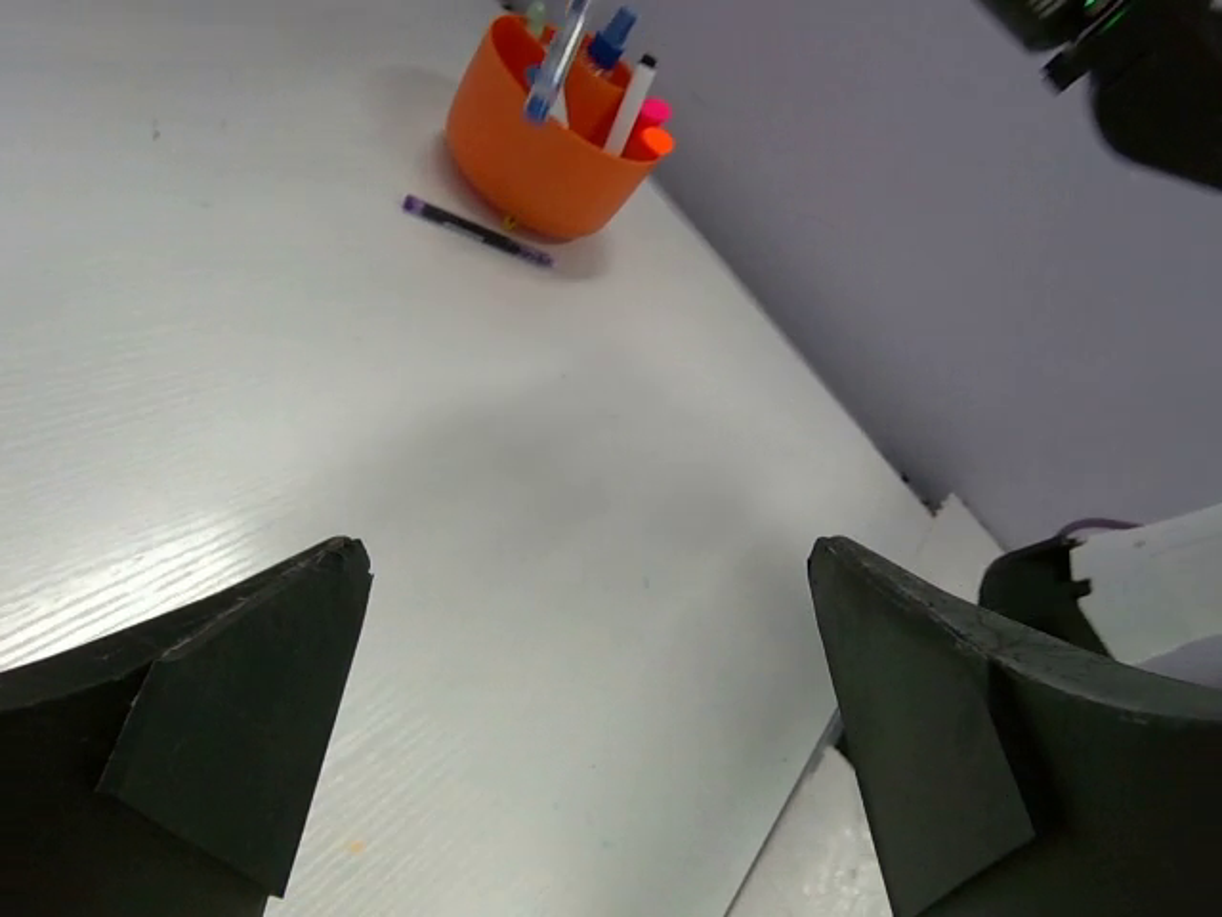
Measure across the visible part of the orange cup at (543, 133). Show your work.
Actual size ≈ 13.9 cm
Edge pixels: (458, 88), (639, 184)
Size in pixels = sqrt((639 - 458)^2 + (184 - 88)^2) = 205 px
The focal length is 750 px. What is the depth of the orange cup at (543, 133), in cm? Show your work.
Depth = focal length * actual size / size in pixels = 750 * 13.9 / 205 = 50.9 cm
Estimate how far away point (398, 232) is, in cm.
47.7
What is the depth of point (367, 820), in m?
0.281
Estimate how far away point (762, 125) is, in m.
0.730
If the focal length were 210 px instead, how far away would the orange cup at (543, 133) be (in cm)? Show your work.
Depth = focal length * actual size / size in pixels = 210 * 13.9 / 205 = 14.2 cm
